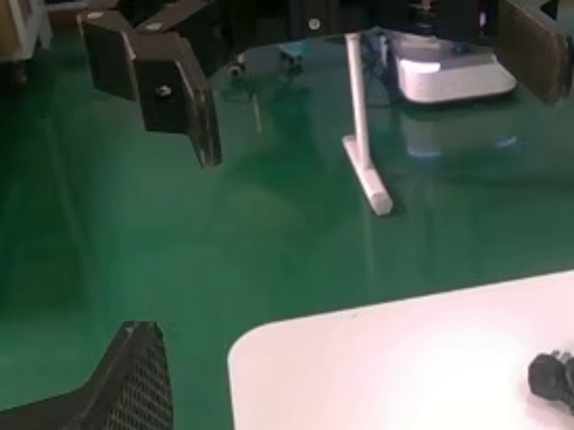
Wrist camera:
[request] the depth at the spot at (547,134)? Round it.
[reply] 3.0m.
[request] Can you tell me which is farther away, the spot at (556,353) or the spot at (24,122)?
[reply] The spot at (24,122).
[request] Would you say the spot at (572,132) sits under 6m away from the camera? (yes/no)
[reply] Yes.
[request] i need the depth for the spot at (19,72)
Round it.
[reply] 3.9m.
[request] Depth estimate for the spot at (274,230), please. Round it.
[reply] 2.6m.
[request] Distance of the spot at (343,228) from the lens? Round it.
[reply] 2.6m.
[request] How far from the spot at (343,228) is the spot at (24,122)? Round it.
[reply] 1.5m.
